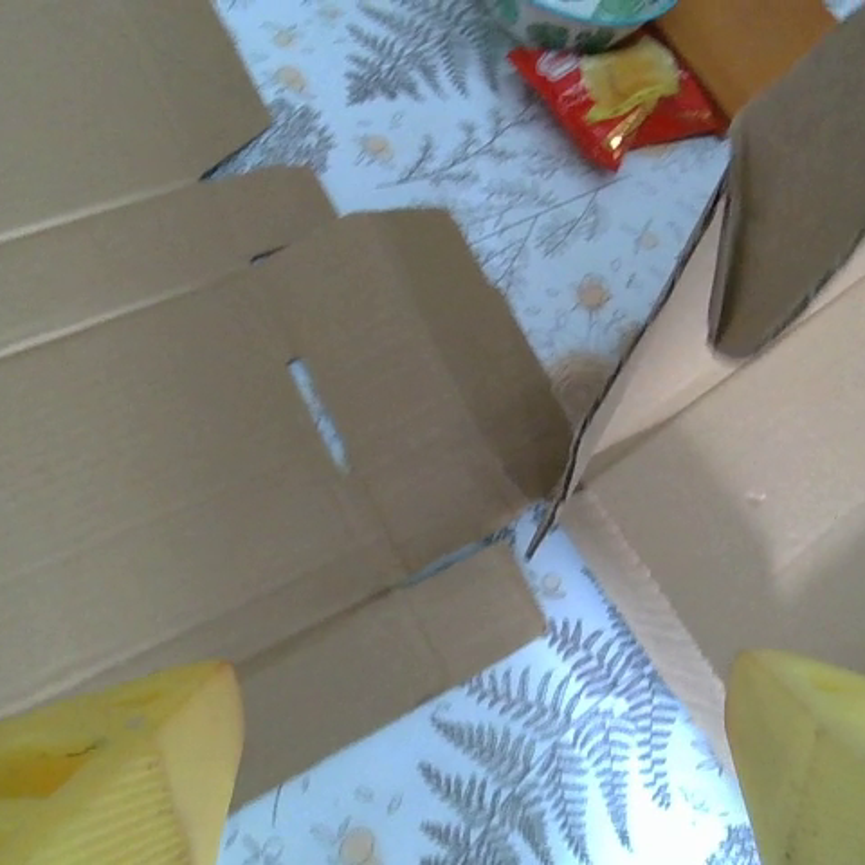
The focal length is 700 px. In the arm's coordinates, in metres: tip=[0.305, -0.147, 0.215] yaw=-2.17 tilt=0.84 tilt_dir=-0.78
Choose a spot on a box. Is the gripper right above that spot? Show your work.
Box: pixel (802, 476)
Where the gripper would land: (389, 703)
Offset right in the picture ~ 0.186 m
Offset up in the picture ~ 0.096 m
Picture right, in the arm's axes = (cos(yaw), sin(yaw)) = (cos(-2.17), sin(-2.17)) = (-0.564, -0.826)
Picture up, in the arm's axes = (-sin(yaw), cos(yaw)) = (0.826, -0.564)
Move = offset right * picture right + offset up * picture up = 0.186 * (-0.564, -0.826) + 0.096 * (0.826, -0.564) = (-0.026, -0.208) m
Goal = tip + move = (0.305, -0.147) + (-0.026, -0.208) = (0.279, -0.355) m
Distance to move = sqrt((-0.026)**2 + (-0.208)**2) = 0.210 m
Lined up (within 0.02 m)? 0.210 >= 0.02, so no
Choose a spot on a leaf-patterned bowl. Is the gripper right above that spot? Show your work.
Leaf-patterned bowl: pixel (559, 31)
Where the gripper would land: (389, 703)
Offset right in the picture ~ 0.073 m
Offset up in the picture ~ 0.316 m
Picture right, in the arm's axes = (cos(yaw), sin(yaw)) = (cos(-2.17), sin(-2.17)) = (-0.564, -0.826)
Picture up, in the arm's axes = (-sin(yaw), cos(yaw)) = (0.826, -0.564)
Move = offset right * picture right + offset up * picture up = 0.073 * (-0.564, -0.826) + 0.316 * (0.826, -0.564) = (0.220, -0.239) m
Goal = tip + move = (0.305, -0.147) + (0.220, -0.239) = (0.525, -0.386) m
Distance to move = sqrt(0.220**2 + (-0.239)**2) = 0.325 m
Lined up (within 0.02 m)? 0.325 >= 0.02, so no
